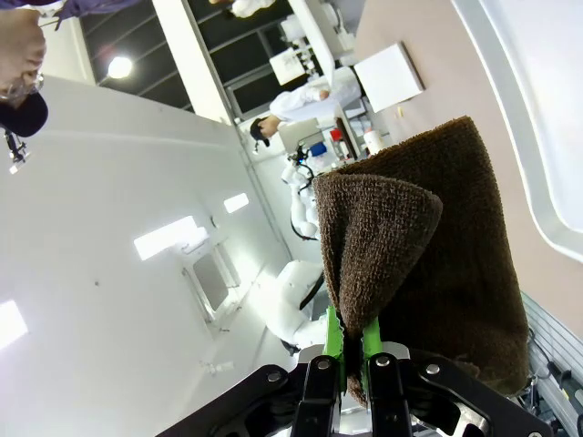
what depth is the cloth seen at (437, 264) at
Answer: 13.7 cm
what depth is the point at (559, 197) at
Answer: 26.3 cm
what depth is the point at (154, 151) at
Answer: 316.1 cm
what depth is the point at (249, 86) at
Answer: 630.0 cm
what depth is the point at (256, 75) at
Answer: 624.2 cm
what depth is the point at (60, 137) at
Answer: 189.5 cm
